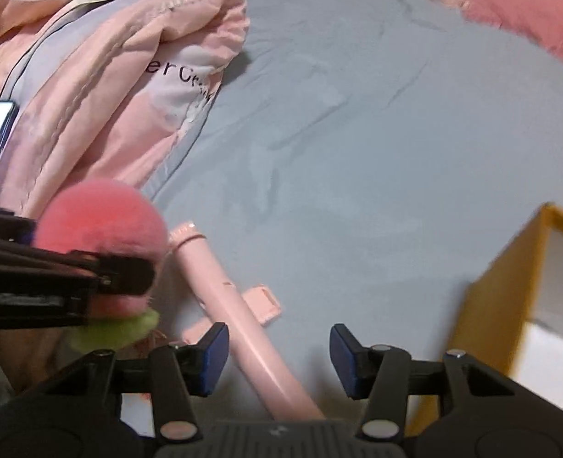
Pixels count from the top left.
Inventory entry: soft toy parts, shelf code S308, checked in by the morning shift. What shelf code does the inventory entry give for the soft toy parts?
The shelf code is S308.
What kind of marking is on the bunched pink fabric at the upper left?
Dark printed lettering
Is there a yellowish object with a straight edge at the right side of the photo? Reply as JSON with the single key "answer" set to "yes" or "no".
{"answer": "yes"}
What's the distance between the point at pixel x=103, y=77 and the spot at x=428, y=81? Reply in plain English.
approx 40.2 centimetres
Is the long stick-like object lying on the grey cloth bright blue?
No, it is pink.
